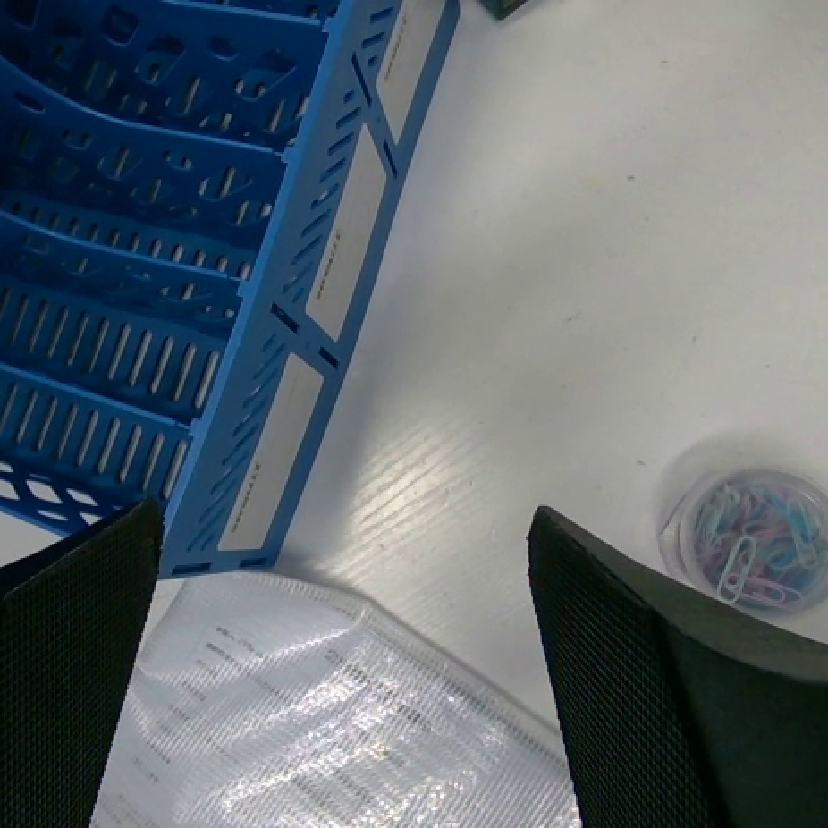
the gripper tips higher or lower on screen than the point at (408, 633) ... higher
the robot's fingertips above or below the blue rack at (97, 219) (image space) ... below
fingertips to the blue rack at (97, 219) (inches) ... 12.9
